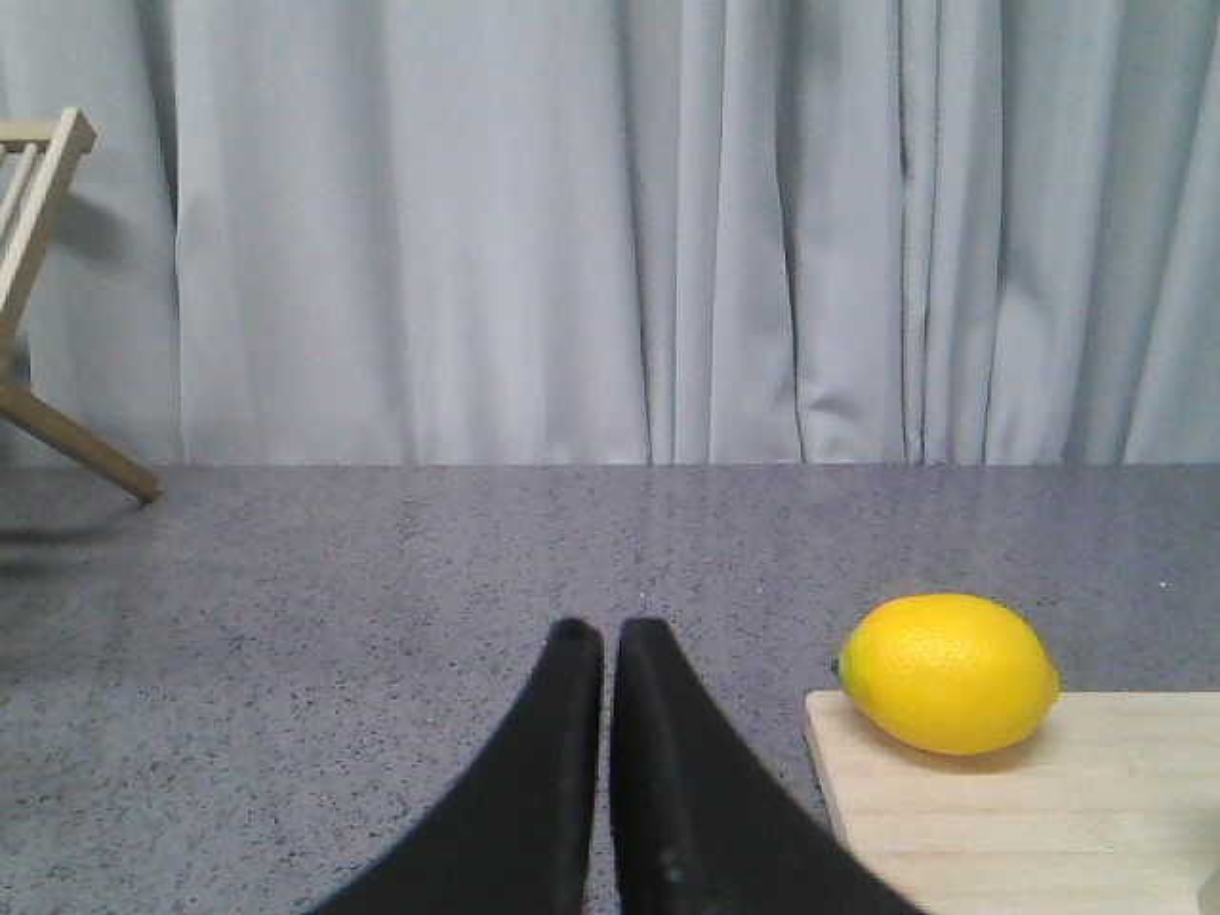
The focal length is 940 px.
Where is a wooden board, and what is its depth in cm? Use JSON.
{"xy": [1091, 818], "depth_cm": 37.6}
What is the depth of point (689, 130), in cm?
66.0
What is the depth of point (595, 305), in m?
0.72
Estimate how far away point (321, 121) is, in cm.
66.7
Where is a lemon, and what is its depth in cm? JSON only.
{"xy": [950, 671], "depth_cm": 38.4}
